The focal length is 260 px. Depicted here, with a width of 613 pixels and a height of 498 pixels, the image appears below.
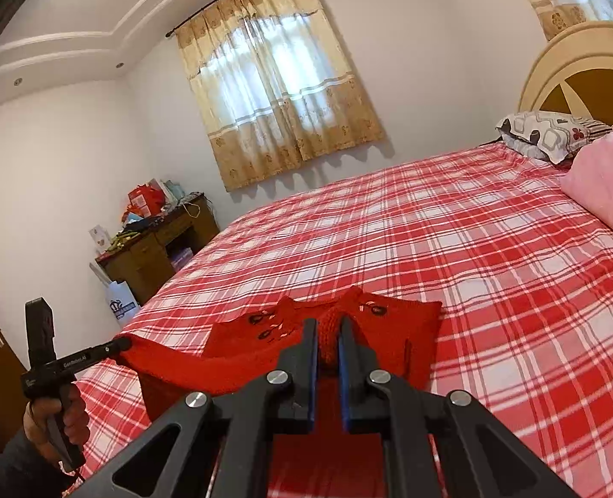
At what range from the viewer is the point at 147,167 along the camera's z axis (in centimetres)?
244.6

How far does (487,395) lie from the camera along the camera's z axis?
0.639ft

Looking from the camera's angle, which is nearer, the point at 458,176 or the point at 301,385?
the point at 301,385

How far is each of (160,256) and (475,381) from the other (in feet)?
7.099

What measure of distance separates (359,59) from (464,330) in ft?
6.917

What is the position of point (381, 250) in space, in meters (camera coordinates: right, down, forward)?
(0.161, 0.002, 0.554)

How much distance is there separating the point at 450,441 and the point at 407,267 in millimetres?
437

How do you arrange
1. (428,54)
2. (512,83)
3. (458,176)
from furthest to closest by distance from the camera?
(428,54)
(512,83)
(458,176)

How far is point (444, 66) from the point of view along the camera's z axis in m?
1.474

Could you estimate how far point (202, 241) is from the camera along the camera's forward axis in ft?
7.814

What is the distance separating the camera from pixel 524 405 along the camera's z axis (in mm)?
155

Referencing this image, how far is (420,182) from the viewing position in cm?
86.8

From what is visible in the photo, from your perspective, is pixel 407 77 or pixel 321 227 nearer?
pixel 321 227

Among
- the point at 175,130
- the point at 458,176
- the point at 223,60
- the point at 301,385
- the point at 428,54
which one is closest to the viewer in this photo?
the point at 301,385

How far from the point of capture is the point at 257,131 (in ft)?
6.847

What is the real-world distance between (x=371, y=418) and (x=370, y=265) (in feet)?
1.534

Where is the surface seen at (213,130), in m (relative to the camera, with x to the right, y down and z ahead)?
(-0.874, -1.096, 2.172)

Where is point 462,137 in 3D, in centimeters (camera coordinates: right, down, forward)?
(123.2, -90.9, 170.6)

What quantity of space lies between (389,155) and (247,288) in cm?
176.3

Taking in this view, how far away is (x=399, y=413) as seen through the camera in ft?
0.195

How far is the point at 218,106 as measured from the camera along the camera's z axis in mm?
2058

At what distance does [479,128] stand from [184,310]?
7.459 feet

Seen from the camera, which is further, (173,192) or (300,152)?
(173,192)
